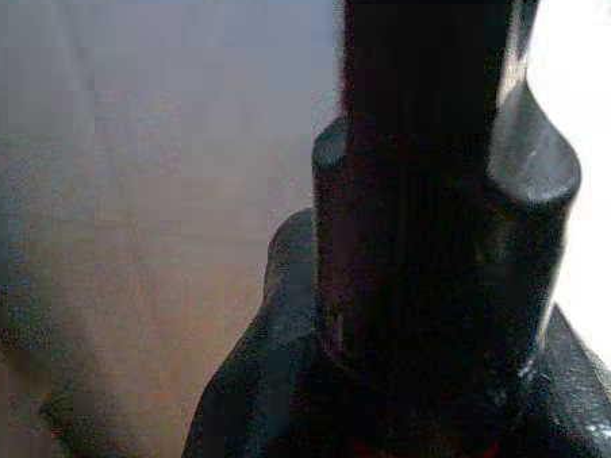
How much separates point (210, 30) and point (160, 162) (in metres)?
0.116

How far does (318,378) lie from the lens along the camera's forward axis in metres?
0.061

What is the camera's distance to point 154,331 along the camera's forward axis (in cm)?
56.0

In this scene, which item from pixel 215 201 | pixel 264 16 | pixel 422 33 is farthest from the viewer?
pixel 215 201

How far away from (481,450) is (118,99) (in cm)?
37.9

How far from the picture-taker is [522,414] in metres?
0.057

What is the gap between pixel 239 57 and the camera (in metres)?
0.352

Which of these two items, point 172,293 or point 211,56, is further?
point 172,293

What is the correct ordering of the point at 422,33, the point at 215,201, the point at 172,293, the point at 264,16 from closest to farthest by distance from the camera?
the point at 422,33, the point at 264,16, the point at 215,201, the point at 172,293

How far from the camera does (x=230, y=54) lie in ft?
1.156

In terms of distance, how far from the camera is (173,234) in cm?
46.7

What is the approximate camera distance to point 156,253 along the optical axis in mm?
486

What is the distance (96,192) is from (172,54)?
0.481ft

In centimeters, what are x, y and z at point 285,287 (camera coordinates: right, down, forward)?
(-0.2, 0.7, 6.9)

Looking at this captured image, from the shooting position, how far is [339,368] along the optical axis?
60 millimetres

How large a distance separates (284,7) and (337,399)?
11.92 inches

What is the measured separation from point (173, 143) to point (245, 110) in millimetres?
65

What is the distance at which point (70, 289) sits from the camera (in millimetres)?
539

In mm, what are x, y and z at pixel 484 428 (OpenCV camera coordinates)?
(20, 22, 58)

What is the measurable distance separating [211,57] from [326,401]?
12.92 inches

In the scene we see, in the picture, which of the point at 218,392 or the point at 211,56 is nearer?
the point at 218,392

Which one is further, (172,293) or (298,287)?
(172,293)

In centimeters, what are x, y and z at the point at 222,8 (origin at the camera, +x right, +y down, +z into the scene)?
(-4.8, -13.0, 33.4)
